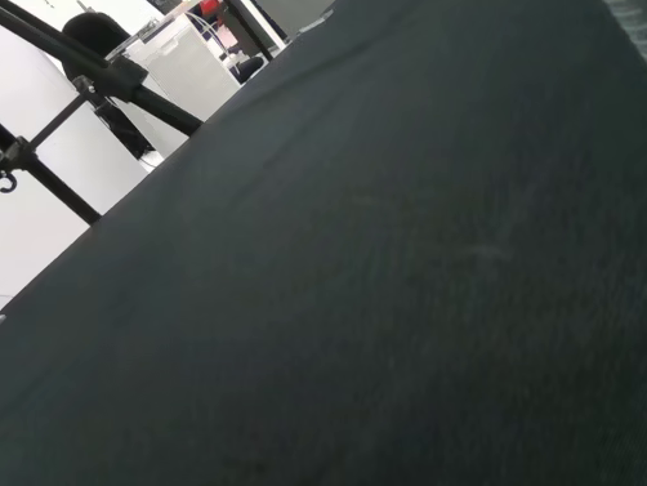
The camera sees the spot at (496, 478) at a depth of 0.15 metres.
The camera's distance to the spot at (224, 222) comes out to 0.41 metres.
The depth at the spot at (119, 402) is 0.30 metres.
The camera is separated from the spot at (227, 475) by 0.21 metres.
